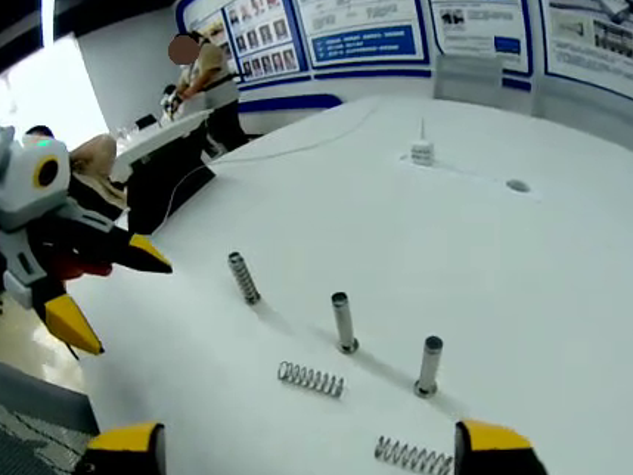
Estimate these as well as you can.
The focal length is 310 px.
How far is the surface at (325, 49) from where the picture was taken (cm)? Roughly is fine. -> Around 241 centimeters
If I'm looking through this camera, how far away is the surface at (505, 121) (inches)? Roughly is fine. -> Around 28 inches
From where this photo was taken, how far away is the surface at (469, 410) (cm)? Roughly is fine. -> Around 17 centimeters
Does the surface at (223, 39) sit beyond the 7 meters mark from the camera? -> No
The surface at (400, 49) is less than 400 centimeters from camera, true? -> Yes
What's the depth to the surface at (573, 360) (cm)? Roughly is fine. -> Around 18 centimeters
